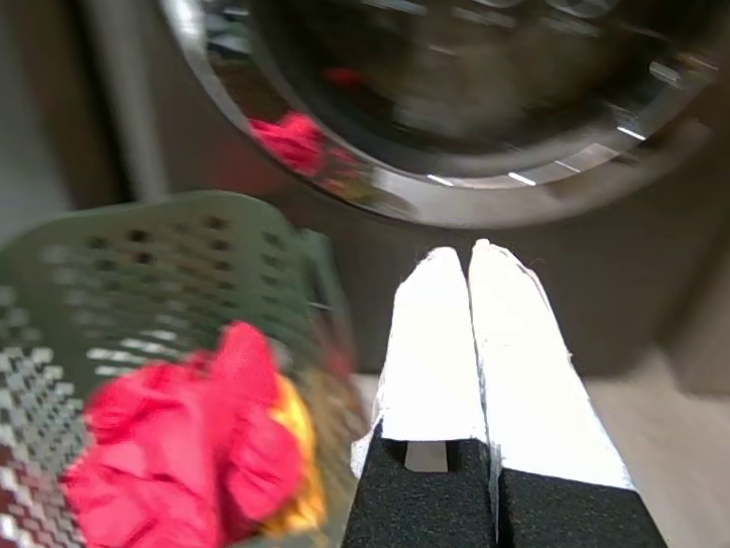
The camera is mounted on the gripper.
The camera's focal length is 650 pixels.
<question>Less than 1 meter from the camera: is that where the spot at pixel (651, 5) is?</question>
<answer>yes</answer>
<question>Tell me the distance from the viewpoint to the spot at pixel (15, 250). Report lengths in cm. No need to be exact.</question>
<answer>~63 centimeters</answer>
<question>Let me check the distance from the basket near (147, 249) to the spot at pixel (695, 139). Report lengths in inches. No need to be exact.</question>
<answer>~22 inches</answer>
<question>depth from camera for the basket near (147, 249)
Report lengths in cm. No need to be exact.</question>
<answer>~70 centimeters</answer>
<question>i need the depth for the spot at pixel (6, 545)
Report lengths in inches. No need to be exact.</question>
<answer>~18 inches</answer>
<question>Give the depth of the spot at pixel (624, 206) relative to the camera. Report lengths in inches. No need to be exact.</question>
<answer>~27 inches</answer>
